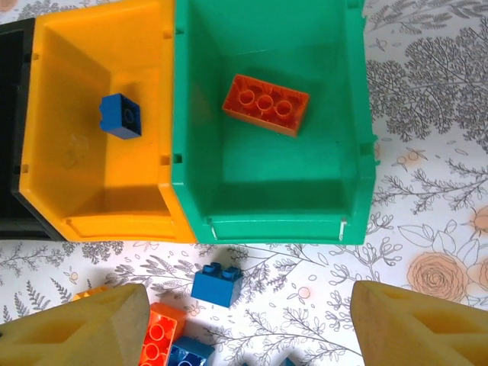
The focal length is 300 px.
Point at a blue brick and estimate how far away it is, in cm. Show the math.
Pixel: (188, 352)
Edges: (171, 351), (213, 351)
Apparent size = 213 - 171 = 42 px
True size ≈ 3.4 cm
Distance = focal length · true size / apparent size = 300 · 3.4 / 42 = 24.3 cm
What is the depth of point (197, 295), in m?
0.225
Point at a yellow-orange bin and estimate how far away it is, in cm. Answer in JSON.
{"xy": [101, 186], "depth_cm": 28.1}
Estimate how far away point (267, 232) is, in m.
0.211
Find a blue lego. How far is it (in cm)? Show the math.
Pixel: (120, 113)
Edges: (120, 94), (120, 137)
Apparent size = 137 - 94 = 43 px
True size ≈ 3.9 cm
Distance = focal length · true size / apparent size = 300 · 3.9 / 43 = 27.2 cm
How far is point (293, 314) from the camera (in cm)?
23.7
